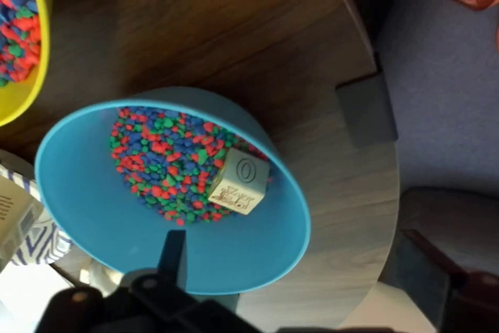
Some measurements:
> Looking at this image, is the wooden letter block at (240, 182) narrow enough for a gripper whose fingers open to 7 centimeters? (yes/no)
yes
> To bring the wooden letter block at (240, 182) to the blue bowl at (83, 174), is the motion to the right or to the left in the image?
left
